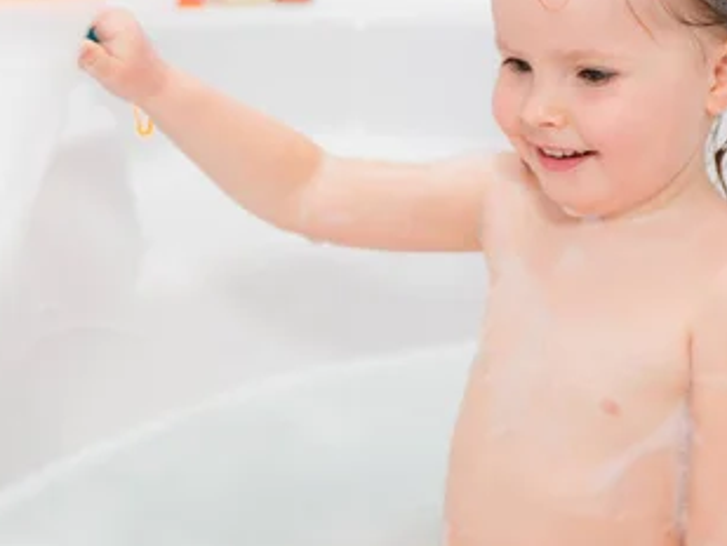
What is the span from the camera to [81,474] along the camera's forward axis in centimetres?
122

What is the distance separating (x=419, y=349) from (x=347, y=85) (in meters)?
0.33

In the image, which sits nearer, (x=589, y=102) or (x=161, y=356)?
(x=589, y=102)

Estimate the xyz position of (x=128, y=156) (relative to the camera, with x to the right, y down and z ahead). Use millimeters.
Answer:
(-227, -112, 1366)

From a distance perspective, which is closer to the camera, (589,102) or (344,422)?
(589,102)

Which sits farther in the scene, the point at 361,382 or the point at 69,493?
the point at 361,382

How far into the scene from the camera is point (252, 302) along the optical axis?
140 centimetres

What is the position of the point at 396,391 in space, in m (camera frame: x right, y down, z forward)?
(0.03, 0.12, 1.41)

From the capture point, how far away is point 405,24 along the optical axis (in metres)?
1.61

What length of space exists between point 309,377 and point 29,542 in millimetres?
377

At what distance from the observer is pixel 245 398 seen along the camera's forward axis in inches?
53.9

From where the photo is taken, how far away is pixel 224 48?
5.08 ft

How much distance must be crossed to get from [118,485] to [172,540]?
0.09 m

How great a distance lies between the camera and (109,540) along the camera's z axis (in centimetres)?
114

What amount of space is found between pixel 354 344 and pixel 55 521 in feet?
1.33

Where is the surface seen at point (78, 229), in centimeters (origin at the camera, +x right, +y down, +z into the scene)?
(-26, -4, 127)

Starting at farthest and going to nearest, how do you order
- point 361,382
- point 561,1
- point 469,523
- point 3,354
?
point 361,382 > point 3,354 > point 469,523 > point 561,1

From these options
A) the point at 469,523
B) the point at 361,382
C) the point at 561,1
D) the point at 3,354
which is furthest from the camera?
the point at 361,382

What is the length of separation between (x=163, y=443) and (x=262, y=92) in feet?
1.56

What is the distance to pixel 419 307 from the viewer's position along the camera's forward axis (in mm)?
1476

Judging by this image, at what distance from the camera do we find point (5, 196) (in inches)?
27.9

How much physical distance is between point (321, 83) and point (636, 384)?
0.81 m

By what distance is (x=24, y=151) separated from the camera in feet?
2.34
